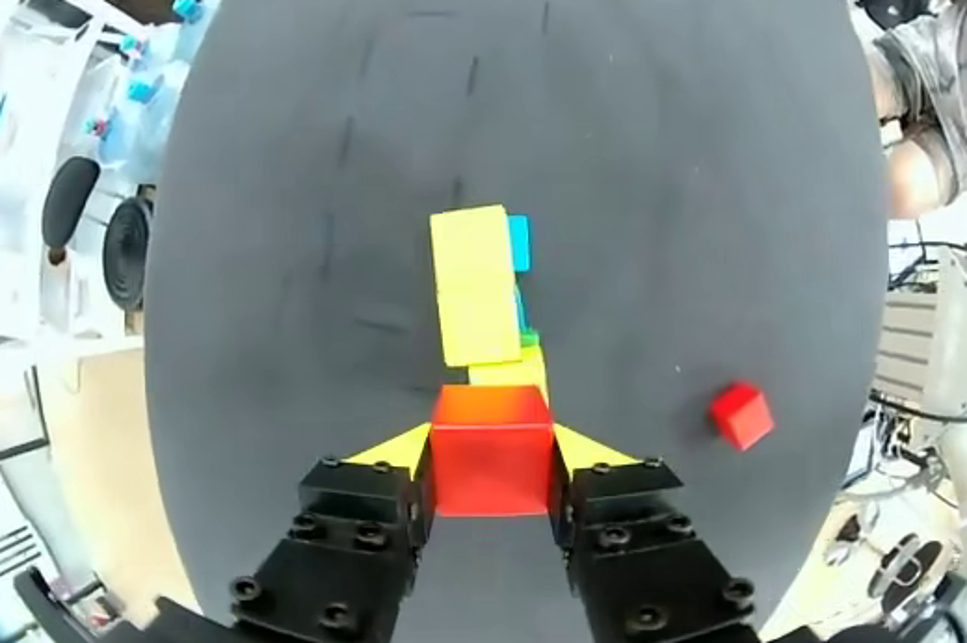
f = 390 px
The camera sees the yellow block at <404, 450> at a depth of 4 in.
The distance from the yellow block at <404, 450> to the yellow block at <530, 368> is 3 in.
